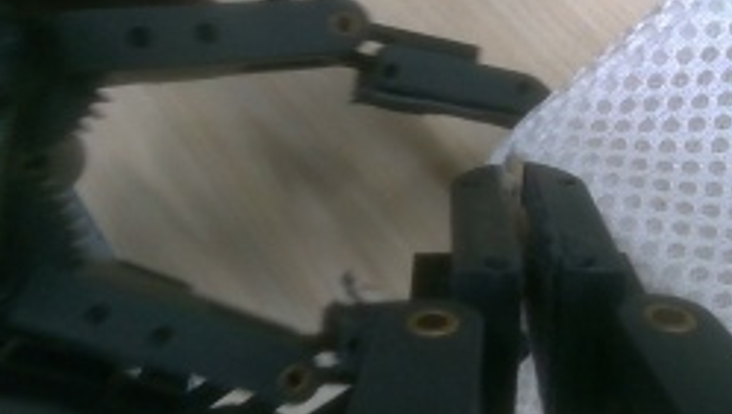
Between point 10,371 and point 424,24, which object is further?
point 424,24

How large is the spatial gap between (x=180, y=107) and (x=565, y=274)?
0.525ft

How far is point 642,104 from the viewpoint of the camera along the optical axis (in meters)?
0.13

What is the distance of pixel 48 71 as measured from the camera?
11.0 centimetres

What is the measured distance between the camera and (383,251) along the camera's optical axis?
0.17m

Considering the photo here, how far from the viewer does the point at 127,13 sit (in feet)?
0.36

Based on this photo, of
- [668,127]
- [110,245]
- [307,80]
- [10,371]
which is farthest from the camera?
[110,245]

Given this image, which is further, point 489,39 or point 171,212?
point 171,212

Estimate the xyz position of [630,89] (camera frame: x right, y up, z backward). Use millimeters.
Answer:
(59, 26, -135)

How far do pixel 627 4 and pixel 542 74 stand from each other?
2.5cm

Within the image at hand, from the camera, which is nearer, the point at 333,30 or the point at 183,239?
the point at 333,30

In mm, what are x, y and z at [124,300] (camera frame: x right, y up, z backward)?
(-40, -16, -115)

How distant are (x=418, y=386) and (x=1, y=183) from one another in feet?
0.26

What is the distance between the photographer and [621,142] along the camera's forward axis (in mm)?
135

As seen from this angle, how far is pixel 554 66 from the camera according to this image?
0.476ft

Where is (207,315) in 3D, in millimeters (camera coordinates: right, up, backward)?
(-27, -19, -118)

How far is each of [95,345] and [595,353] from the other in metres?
0.08

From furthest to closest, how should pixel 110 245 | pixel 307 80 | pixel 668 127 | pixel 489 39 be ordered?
pixel 110 245 > pixel 307 80 > pixel 489 39 > pixel 668 127

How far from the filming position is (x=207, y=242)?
7.82 inches

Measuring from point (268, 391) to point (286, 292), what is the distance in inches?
2.44

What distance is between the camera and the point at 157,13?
112 millimetres

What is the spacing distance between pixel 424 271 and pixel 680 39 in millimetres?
87

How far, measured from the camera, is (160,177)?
209 mm
